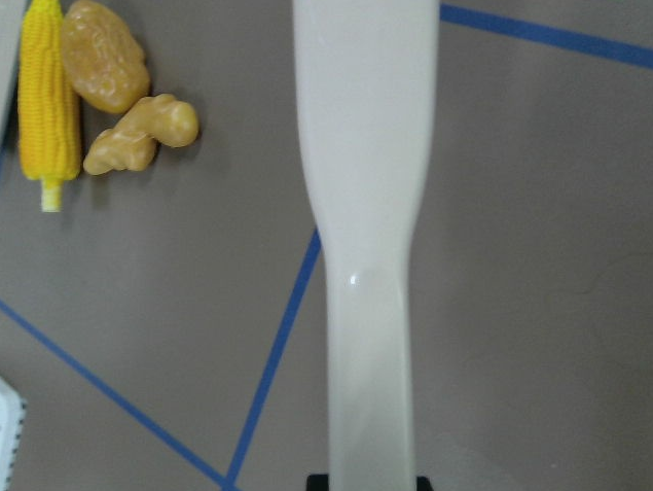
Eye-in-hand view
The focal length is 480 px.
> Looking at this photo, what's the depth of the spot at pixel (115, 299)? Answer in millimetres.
448
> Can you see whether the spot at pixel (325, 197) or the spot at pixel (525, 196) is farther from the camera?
spot at pixel (525, 196)
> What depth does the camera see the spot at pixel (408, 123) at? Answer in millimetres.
136
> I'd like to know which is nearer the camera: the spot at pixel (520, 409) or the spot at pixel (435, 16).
spot at pixel (435, 16)
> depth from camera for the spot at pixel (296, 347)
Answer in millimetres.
363
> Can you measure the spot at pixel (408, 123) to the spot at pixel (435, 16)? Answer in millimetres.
33
